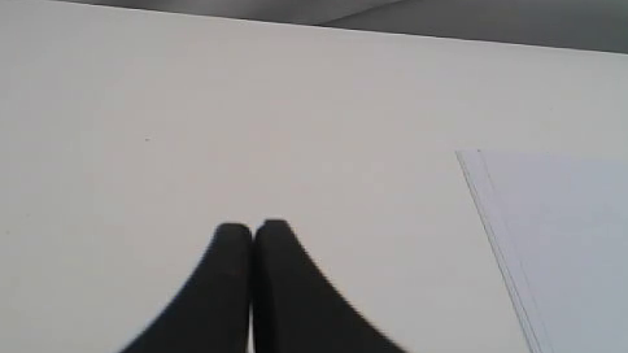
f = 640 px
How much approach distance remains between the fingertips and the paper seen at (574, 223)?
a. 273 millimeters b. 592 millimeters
a.
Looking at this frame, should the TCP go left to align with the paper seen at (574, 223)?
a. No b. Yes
a.
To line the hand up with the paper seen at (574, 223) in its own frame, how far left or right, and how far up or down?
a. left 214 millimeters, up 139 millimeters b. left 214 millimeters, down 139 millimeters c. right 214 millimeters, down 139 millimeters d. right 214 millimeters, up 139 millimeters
c.
